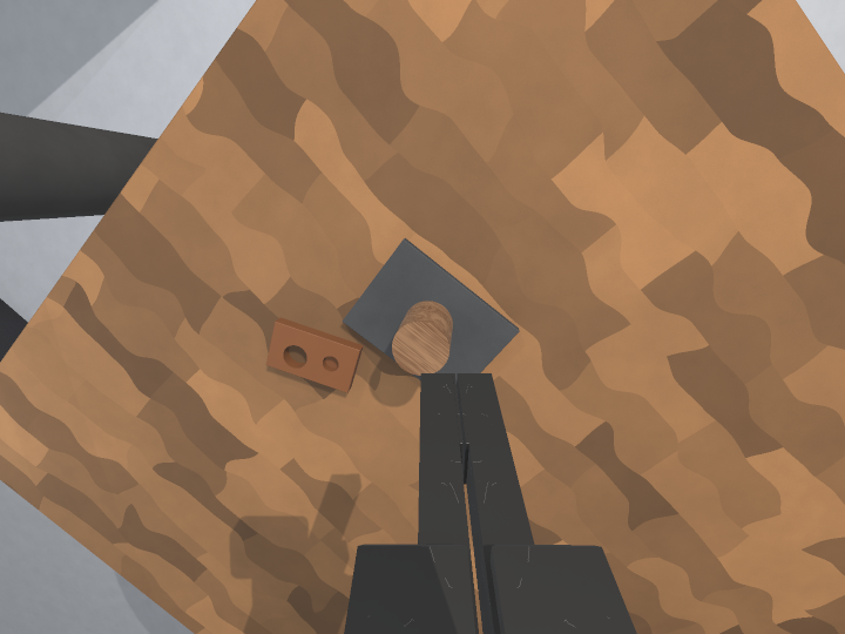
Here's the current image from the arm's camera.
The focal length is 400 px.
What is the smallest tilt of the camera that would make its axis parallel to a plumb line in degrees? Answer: 18
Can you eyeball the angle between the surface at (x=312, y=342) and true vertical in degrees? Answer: 89
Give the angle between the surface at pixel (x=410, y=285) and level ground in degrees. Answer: 0
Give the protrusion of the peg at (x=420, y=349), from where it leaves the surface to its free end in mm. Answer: 52
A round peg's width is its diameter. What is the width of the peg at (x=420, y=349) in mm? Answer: 39
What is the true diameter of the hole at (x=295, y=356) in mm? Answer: 21
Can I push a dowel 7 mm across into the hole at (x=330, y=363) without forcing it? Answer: yes
